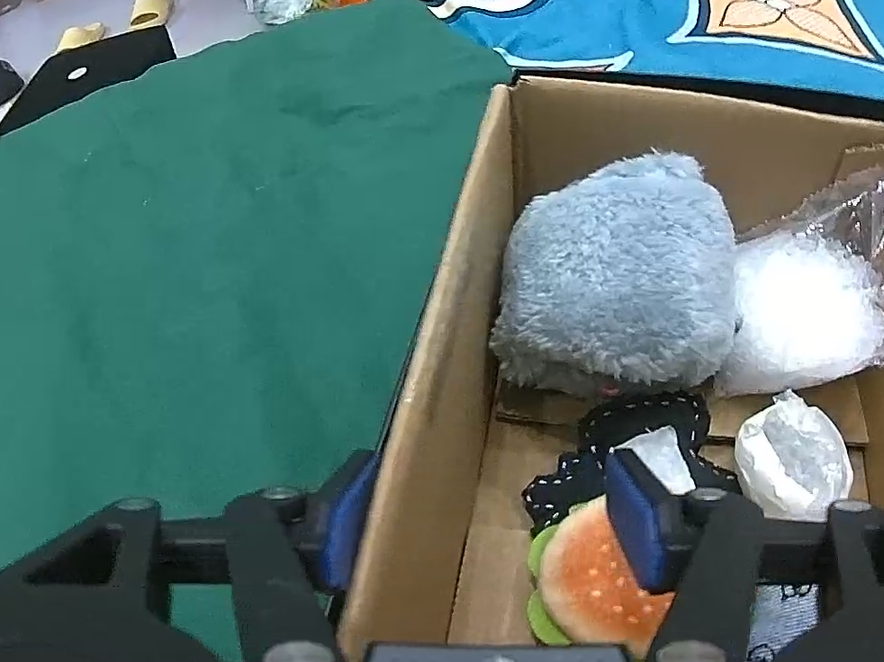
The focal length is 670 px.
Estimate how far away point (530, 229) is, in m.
0.194
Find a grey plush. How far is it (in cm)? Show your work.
Location: (617, 285)
Edge pixels: (502, 274), (732, 274)
Size in the image = 732 - 502 = 230 px
True size ~ 6.7 cm
Depth = focal length * true size / size in the image = 670 * 6.7 / 230 = 19.5 cm
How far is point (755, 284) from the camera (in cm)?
21.2
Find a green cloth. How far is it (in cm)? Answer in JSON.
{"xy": [172, 290], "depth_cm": 30.1}
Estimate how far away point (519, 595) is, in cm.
18.8
